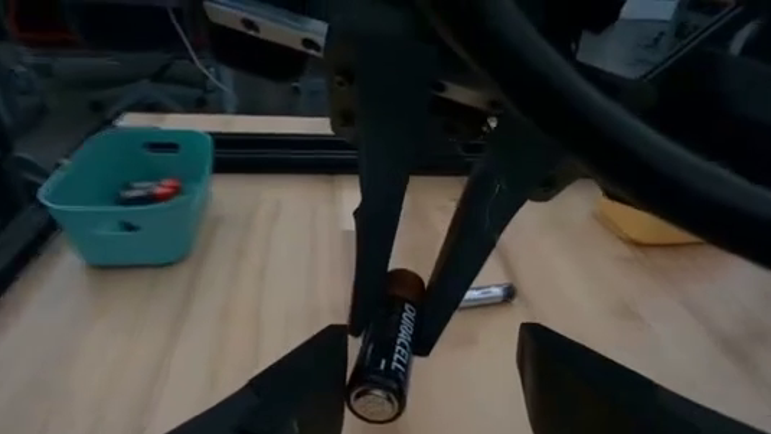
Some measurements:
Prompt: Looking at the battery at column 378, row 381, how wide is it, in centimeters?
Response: Best guess: 1.2cm.

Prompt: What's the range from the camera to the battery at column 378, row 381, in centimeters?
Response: That's 10.1cm.

